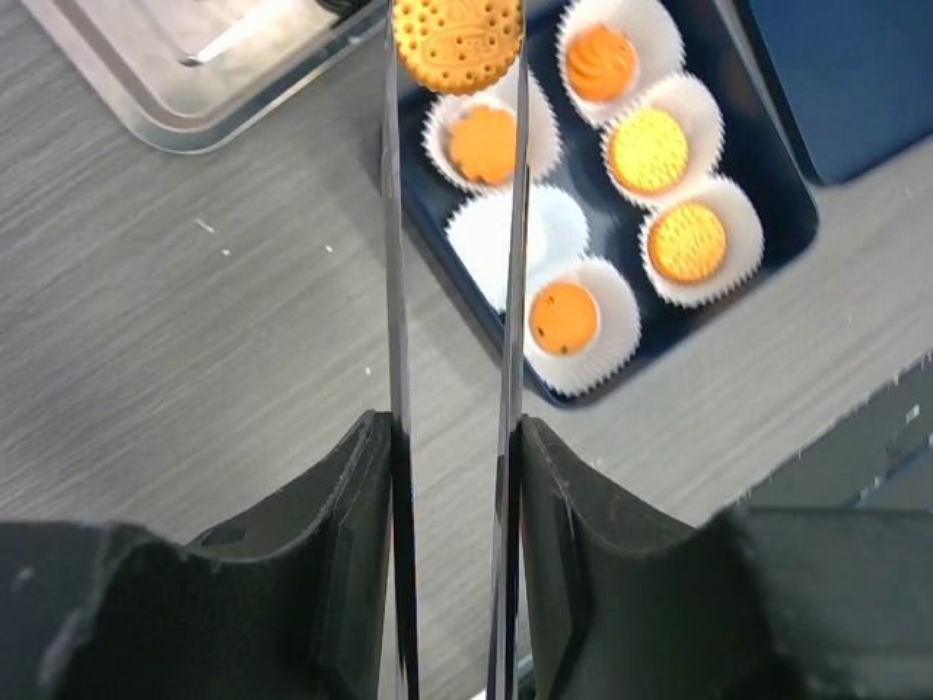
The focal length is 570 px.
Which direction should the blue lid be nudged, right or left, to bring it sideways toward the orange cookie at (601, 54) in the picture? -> left
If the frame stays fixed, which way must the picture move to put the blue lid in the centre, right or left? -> left
